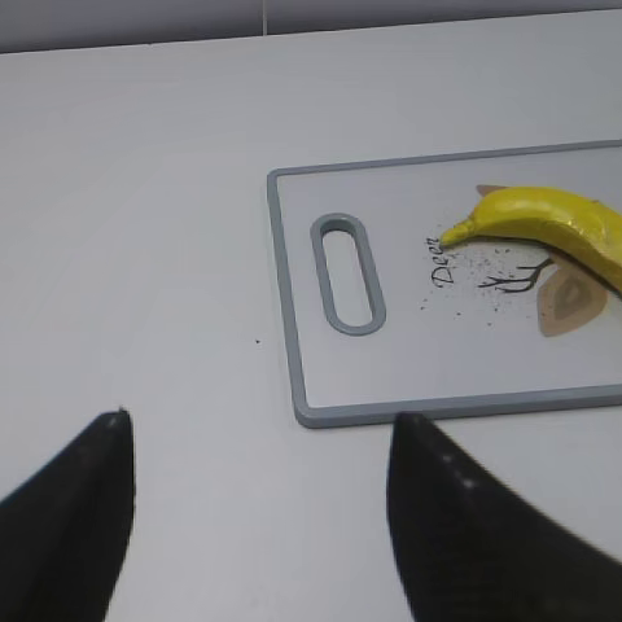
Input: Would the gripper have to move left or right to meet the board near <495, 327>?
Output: Confirmed: right.
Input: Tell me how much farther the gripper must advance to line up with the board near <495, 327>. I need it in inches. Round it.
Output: About 11 inches, forward only.
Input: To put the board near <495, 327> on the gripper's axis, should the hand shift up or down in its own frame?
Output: Move down.
